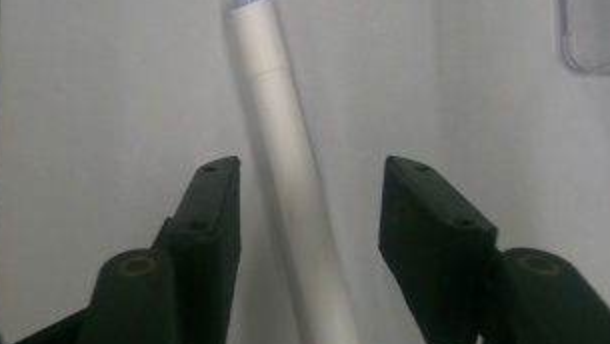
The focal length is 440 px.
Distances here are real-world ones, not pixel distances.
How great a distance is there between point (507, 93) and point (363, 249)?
0.069 m

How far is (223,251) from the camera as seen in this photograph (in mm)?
72

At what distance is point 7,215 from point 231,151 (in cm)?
6.8

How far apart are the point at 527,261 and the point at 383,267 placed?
69 millimetres

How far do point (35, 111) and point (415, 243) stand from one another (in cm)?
11.2

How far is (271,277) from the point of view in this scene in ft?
0.432

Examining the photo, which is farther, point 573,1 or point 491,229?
point 573,1

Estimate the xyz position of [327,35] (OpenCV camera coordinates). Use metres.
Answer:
(0.007, -0.043, 0.138)

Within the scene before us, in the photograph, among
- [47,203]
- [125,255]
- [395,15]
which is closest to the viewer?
[125,255]

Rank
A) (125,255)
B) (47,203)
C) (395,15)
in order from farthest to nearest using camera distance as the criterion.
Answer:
(395,15), (47,203), (125,255)

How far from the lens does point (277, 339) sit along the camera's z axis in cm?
13.1

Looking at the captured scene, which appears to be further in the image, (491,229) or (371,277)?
(371,277)

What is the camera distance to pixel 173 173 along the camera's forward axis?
0.128m

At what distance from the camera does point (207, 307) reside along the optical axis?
0.070m

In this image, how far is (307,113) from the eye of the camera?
0.446ft

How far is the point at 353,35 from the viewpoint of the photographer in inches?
5.48

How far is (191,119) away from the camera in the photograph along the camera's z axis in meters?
0.130

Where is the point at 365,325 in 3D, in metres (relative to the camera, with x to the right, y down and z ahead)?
(0.018, 0.047, 0.136)

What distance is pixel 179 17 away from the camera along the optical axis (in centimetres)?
13.0

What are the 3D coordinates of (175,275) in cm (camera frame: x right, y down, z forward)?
(-2.0, 1.6, 6.6)

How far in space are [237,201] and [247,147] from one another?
0.041 metres

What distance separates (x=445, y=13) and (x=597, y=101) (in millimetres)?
58

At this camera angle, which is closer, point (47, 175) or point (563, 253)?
point (47, 175)
